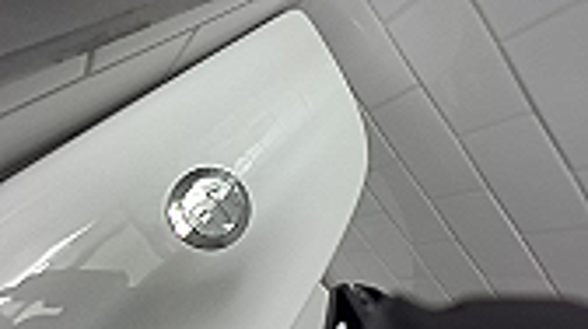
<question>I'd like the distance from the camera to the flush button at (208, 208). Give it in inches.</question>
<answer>8.7 inches from the camera.</answer>
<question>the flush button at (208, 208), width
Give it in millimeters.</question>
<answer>About 59 millimeters, judging by the image.</answer>
